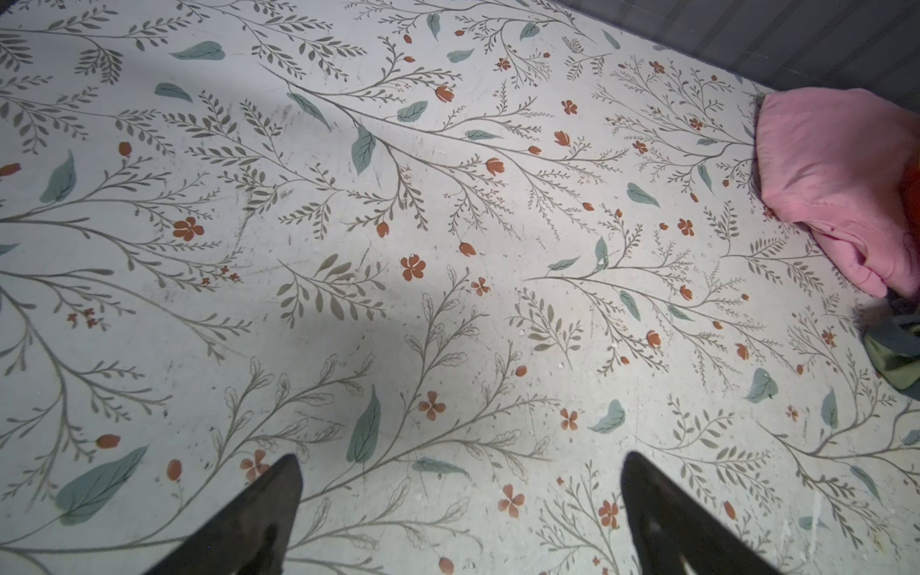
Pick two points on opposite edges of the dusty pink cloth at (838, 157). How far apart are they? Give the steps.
Physical size ≈ 17.1 cm
Endpoints: (838, 90), (838, 266)
Apparent size = 266 - 90 = 176 px
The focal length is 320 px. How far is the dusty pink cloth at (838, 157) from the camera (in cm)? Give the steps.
Depth = focal length · physical size / apparent size = 320 · 17.1 / 176 = 31.1 cm
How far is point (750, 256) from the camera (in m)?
0.28
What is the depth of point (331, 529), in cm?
15.1
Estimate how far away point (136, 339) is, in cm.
15.9
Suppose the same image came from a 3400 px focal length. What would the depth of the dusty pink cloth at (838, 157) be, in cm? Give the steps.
Depth = focal length · physical size / apparent size = 3400 · 17.1 / 176 = 330.3 cm
